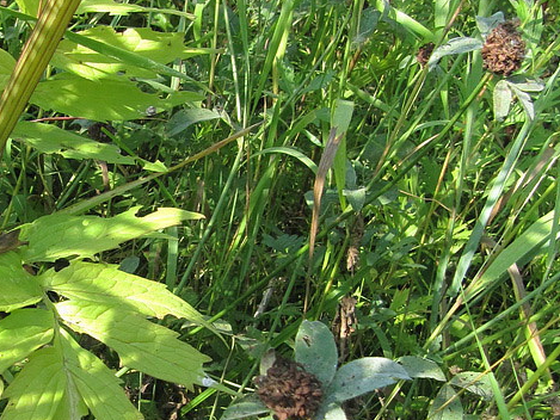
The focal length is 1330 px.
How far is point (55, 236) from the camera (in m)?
0.500
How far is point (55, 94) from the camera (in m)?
0.540
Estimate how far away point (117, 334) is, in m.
0.477
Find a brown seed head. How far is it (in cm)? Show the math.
Location: (290, 391)
Edges: (266, 374), (315, 413)
Apparent size = sqrt((315 - 266)^2 + (413 - 374)^2) = 63 px
Actual size ≈ 2.2 cm
Depth = focal length * actual size / apparent size = 1330 * 2.2 / 63 = 46.4 cm
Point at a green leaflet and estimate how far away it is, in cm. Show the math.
Location: (97, 232)
Edges: (28, 244), (200, 215)
Apparent size = sqrt((200 - 28)^2 + (244 - 215)^2) = 174 px
Actual size ≈ 6.5 cm
Depth = focal length * actual size / apparent size = 1330 * 6.5 / 174 = 49.7 cm
